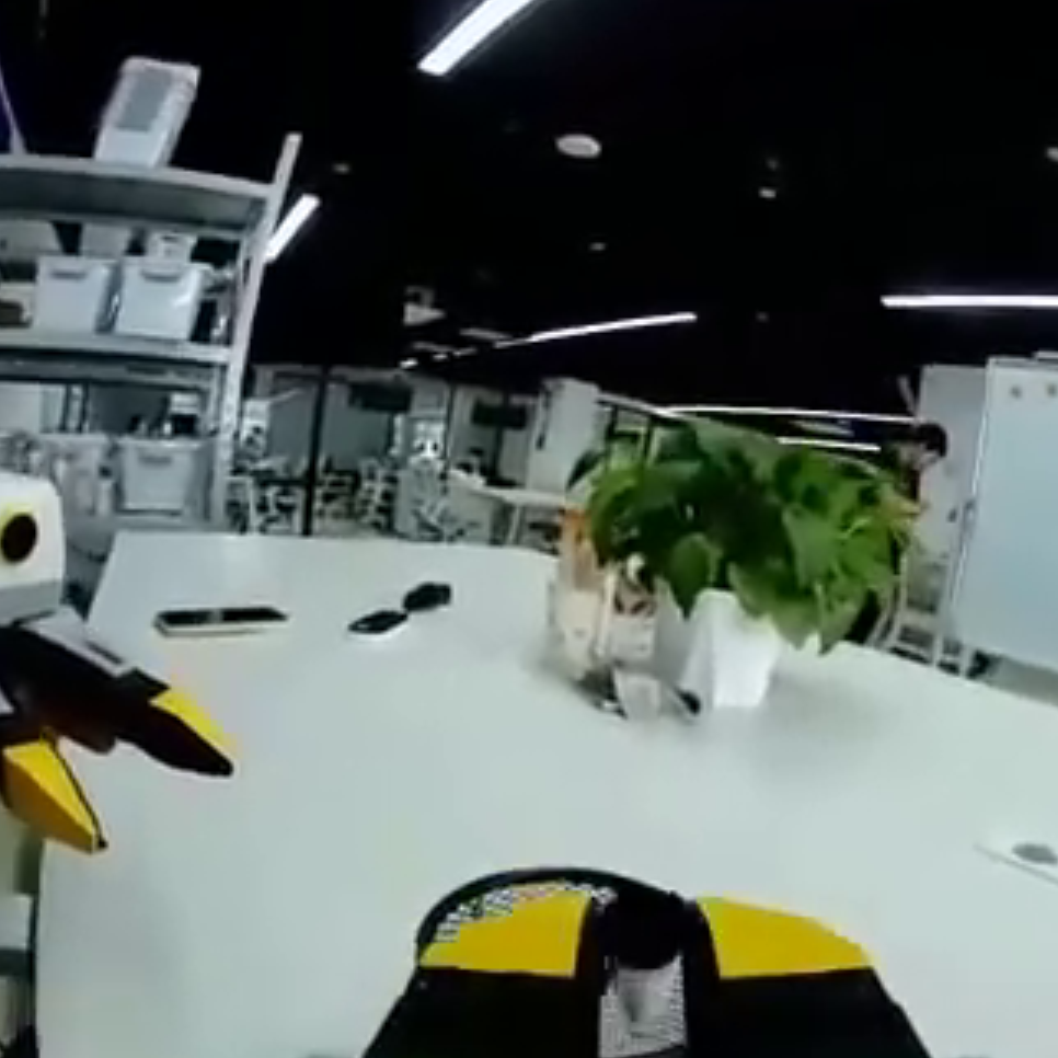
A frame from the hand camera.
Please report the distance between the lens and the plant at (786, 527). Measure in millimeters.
Around 641 millimeters.
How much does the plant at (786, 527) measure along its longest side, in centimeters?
I'd put the plant at (786, 527) at 35.6 centimeters.
